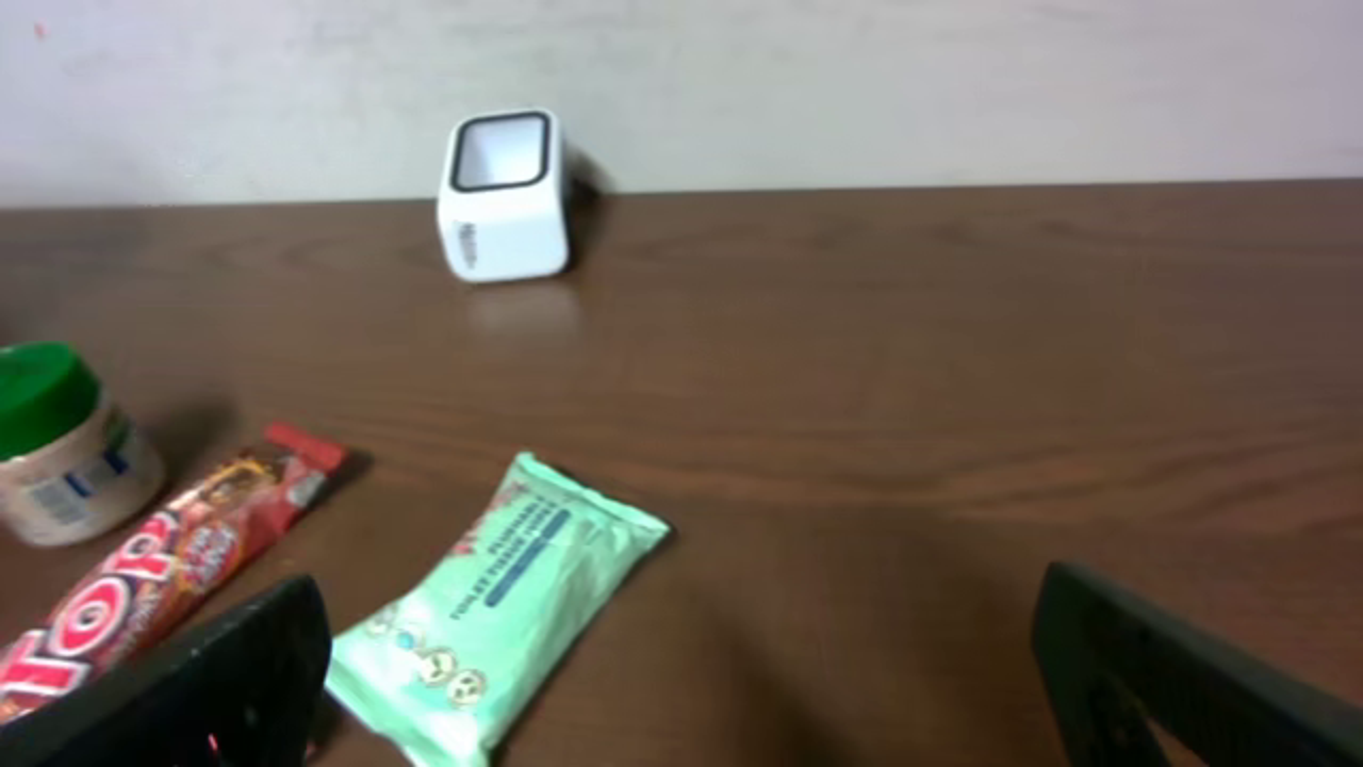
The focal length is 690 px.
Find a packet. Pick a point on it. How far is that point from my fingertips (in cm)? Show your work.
Where the fingertips would meet: pixel (673, 634), depth ≈ 9.5 cm
Packet: pixel (235, 512), depth ≈ 31.8 cm
Ahead = object depth - fingertip depth = 31.8 - 9.5 = 22.3 cm
Right of the fingertips ≈ -20.4 cm
Down from the fingertips ≈ 2.6 cm
Total distance = √(ahead² + right² + down²) = √(22.3² + (-20.4)² + 2.6²) = 30.3 cm
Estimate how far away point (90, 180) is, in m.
0.70
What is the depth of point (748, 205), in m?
0.56
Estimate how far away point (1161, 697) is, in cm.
7.2
